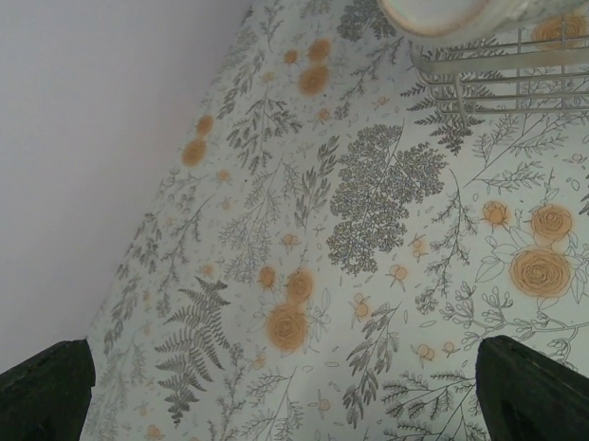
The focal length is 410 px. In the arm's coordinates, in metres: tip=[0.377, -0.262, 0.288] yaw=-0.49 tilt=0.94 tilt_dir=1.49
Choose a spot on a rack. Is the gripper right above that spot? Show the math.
Rack: pixel (513, 73)
Where the gripper would land: (455, 375)
Error right in the picture ≈ 0.092 m
Error up in the picture ≈ 0.252 m
Picture right, in the arm's axes = (cos(yaw), sin(yaw)) = (cos(-0.49), sin(-0.49)) = (0.882, -0.471)
Picture up, in the arm's axes = (-sin(yaw), cos(yaw)) = (0.471, 0.882)
Move = error right × picture right + error up × picture up = 0.092 × (0.882, -0.471) + 0.252 × (0.471, 0.882) = (0.200, 0.179) m
New position = tip + move = (0.377, -0.262) + (0.200, 0.179) = (0.577, -0.083) m
Length of the move = √(0.200² + 0.179²) = 0.268 m
Lined up (within 0.02 m)? 0.268 ≥ 0.02, so no
